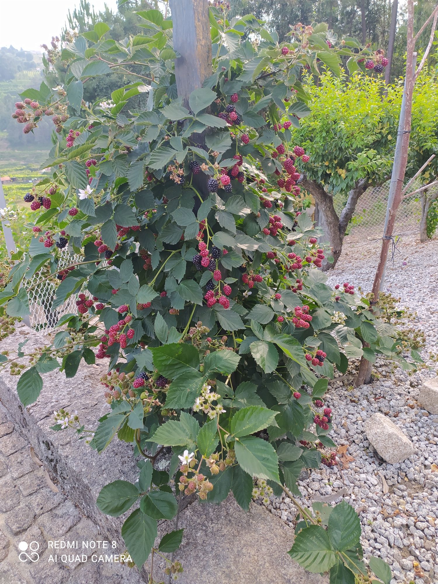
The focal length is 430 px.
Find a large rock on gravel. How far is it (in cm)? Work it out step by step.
Position in the image: (387, 439)
Endpoints: (368, 417), (405, 458)
Size in pixels = √((405 − 368)² + (458 − 417)²) = 55 px
Physical size ≈ 20.7 cm
Depth = focal length × physical size ÷ size in pixels = 430 × 20.7 ÷ 55 = 161.8 cm
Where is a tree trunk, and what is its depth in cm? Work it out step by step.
Position in the image: (331, 216)
Endpoints: (330, 195), (331, 268)
Size in pixels = √((331 − 330)² + (268 − 195)²) = 73 px
Physical size ≈ 83.4 cm
Depth = focal length × physical size ÷ size in pixels = 430 × 83.4 ÷ 73 = 491.3 cm
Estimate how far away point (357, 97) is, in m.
4.13
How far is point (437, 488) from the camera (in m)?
1.49
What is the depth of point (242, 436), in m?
0.90
